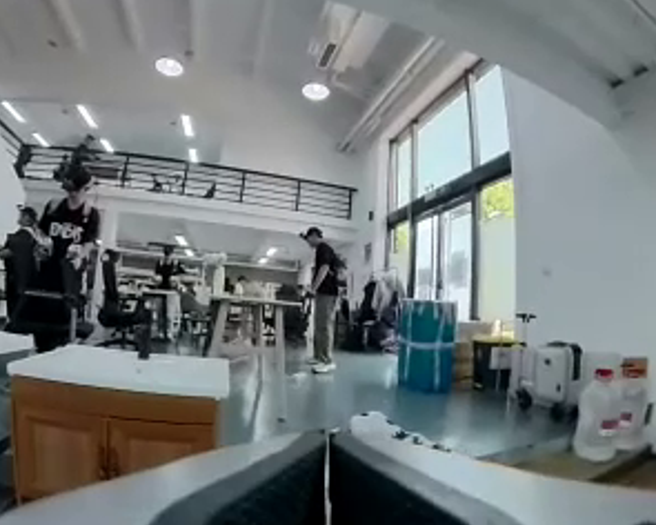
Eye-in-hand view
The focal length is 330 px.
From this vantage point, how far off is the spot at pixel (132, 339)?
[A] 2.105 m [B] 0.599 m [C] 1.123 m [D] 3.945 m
D

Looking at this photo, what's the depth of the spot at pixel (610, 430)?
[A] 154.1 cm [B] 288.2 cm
A

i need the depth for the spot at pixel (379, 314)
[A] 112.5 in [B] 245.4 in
B

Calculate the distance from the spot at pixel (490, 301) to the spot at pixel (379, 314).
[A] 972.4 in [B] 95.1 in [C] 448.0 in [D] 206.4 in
B

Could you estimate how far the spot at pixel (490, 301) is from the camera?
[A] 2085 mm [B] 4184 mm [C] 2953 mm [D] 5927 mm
B

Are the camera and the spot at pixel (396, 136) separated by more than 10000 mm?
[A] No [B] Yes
A

